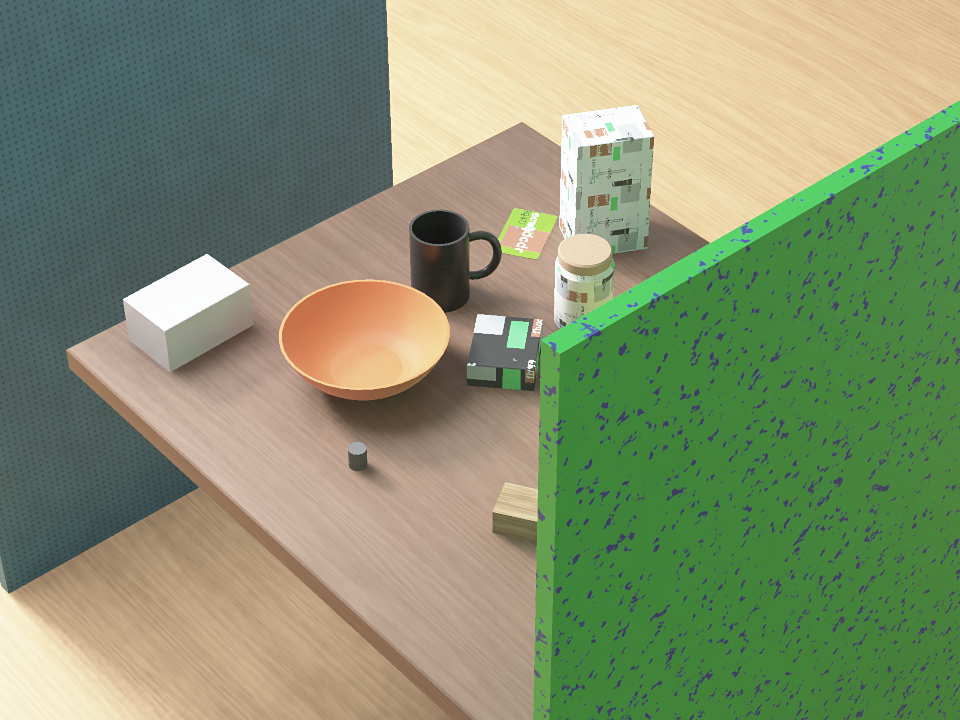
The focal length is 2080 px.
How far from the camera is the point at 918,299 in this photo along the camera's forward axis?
179.7cm

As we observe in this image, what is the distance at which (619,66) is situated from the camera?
3799 millimetres

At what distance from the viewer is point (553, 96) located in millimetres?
3726

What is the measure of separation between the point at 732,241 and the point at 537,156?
0.984 meters

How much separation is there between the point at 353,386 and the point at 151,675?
69.6 cm

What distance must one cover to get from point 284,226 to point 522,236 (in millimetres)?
515

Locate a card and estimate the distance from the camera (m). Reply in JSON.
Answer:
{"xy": [526, 233], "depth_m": 2.414}

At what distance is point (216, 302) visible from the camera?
2.230 m

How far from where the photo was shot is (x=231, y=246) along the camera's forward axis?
9.080 ft

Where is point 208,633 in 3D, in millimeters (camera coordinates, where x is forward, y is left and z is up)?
(2765, 361, -363)

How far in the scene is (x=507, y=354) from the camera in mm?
2207

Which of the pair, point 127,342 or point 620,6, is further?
point 620,6

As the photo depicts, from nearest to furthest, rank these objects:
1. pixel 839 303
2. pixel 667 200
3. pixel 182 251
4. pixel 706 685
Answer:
pixel 839 303 → pixel 706 685 → pixel 182 251 → pixel 667 200

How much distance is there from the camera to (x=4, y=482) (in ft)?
8.879

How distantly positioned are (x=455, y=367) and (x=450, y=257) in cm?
12.1

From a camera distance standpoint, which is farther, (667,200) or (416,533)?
(667,200)

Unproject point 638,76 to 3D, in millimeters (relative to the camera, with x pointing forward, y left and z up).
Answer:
(3774, -287, 514)

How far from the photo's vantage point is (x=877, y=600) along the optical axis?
206.6 centimetres

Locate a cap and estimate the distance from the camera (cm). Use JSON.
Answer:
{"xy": [357, 456], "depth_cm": 210.2}
